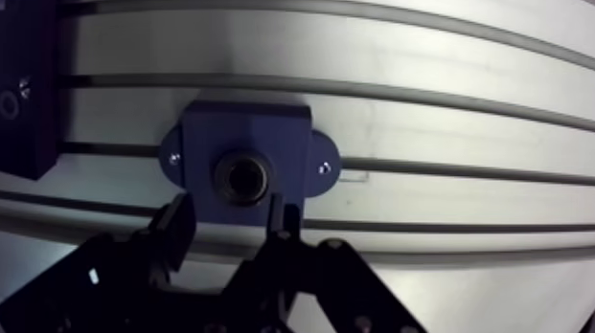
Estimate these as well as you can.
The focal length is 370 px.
Which one's nearer, the spot at pixel (x=161, y=223) or the spot at pixel (x=93, y=209)? Answer in JSON.

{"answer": "spot at pixel (x=161, y=223)"}

Which one's nearer, the spot at pixel (x=533, y=149) or the spot at pixel (x=254, y=22)? Answer in JSON.

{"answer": "spot at pixel (x=254, y=22)"}

Which one's nearer, the spot at pixel (x=181, y=181) or the spot at pixel (x=574, y=256)? Answer in JSON.

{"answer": "spot at pixel (x=181, y=181)"}

Checking: how far is the spot at pixel (x=181, y=181) from the spot at pixel (x=533, y=149)? I need it in centimeters. Answer in JSON.

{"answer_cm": 25.8}

Find the distance between the spot at pixel (x=254, y=22) and the spot at pixel (x=93, y=209). I need it in centimeters. Answer in JSON.

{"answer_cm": 19.2}

